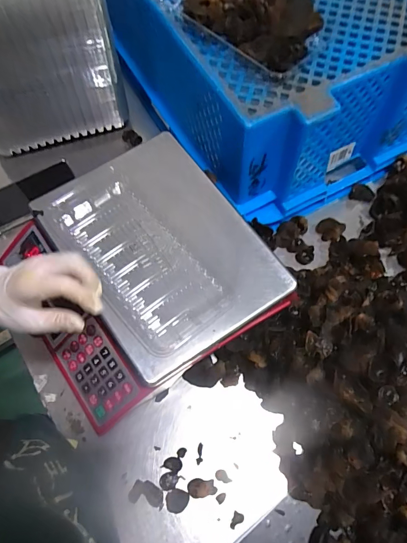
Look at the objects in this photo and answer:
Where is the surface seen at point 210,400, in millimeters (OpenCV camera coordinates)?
(10, 187, 472)

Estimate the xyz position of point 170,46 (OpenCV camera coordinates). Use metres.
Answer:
(-0.046, -0.308, 0.597)

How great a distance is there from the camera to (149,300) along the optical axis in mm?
428

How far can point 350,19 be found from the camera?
0.60 m

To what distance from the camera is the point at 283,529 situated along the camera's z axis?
388 millimetres

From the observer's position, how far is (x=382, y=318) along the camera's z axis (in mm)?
495

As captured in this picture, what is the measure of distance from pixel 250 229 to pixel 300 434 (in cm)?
27.7

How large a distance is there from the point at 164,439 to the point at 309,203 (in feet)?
1.41

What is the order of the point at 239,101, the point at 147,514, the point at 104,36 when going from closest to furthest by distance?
the point at 147,514 < the point at 239,101 < the point at 104,36

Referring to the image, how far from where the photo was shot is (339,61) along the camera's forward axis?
54.8 cm

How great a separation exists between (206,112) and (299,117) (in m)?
0.14

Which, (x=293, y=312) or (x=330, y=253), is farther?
(x=330, y=253)

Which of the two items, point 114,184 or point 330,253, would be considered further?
point 330,253

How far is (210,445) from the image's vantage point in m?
0.44

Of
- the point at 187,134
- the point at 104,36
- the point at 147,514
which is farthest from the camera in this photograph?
the point at 187,134

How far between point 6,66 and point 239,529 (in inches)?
27.28

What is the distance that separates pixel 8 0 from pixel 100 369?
462 millimetres

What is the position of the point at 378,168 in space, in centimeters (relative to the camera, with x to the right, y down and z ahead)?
(29.6, -15.8, 64.7)

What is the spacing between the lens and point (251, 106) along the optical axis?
0.50m

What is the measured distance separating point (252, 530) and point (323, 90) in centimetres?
57.2

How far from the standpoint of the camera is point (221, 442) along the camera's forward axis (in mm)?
440

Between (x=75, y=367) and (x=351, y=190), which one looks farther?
(x=351, y=190)

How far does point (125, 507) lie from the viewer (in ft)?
1.31
